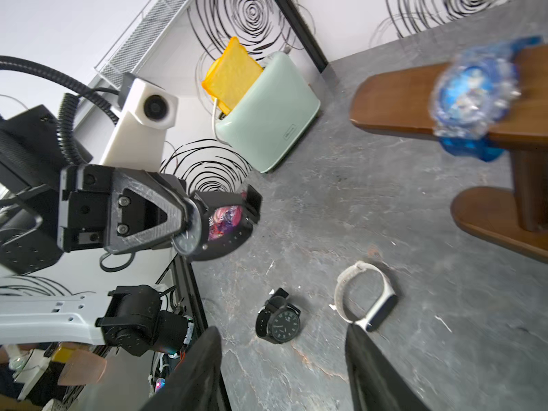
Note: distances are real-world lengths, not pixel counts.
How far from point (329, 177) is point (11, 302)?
1.706 ft

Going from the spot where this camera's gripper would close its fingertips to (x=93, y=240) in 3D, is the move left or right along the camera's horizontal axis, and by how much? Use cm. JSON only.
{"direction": "left", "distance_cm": 15.4}

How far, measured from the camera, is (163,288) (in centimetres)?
65.1

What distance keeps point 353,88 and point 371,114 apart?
1.320 feet

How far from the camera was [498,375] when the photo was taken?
0.166 m

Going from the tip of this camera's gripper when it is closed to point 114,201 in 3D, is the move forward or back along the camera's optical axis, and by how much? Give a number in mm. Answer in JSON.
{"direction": "forward", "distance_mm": 96}

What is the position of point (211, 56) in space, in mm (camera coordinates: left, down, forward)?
(169, -381, 636)

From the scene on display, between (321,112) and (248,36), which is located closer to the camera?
(321,112)

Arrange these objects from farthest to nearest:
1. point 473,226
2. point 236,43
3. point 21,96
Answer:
point 21,96
point 236,43
point 473,226

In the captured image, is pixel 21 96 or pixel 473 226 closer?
pixel 473 226

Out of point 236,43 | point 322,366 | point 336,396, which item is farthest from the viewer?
point 236,43

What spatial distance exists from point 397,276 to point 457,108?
182 millimetres

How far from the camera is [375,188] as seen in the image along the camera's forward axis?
0.335 meters

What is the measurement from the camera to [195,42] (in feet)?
2.011

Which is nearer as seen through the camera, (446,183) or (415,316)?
(415,316)

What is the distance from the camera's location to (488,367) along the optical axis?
0.171 m

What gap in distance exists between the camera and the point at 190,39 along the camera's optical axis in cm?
60.7

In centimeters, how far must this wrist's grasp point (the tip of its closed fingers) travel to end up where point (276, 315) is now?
20.9

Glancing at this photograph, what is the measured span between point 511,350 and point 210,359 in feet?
0.743

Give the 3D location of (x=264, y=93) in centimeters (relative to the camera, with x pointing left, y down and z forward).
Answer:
(2.0, -22.4, 49.2)

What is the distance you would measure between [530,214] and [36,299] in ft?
1.983

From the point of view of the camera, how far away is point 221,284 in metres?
0.484

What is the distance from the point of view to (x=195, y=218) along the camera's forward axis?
16.4 centimetres

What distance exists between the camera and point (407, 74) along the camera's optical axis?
169 millimetres

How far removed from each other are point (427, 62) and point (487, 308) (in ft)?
1.298

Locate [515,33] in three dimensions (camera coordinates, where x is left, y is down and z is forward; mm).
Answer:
(-337, -224, 304)

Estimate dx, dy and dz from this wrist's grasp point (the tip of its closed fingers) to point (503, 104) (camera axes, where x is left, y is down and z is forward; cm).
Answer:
(-10.9, -9.7, 1.3)
